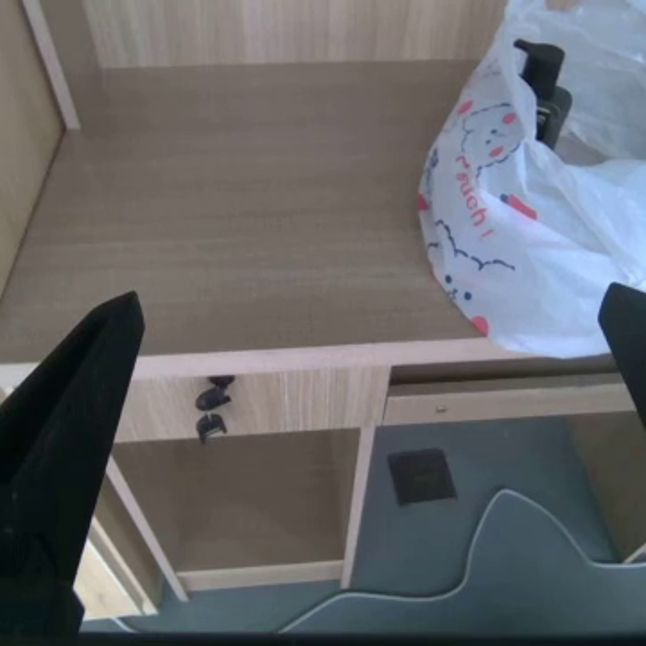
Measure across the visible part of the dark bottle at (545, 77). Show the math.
Actual size ≈ 8.2 cm
Edges: (537, 43), (559, 135)
Apparent size = sqrt((559 - 537)^2 + (135 - 43)^2) = 95 px
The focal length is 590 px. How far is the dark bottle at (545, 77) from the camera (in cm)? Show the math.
Depth = focal length * actual size / apparent size = 590 * 8.2 / 95 = 50.9 cm
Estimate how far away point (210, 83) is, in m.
0.707
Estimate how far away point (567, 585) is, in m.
1.041
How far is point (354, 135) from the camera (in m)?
0.644
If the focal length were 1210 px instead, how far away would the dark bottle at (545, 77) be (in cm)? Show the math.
Depth = focal length * actual size / apparent size = 1210 * 8.2 / 95 = 104.4 cm
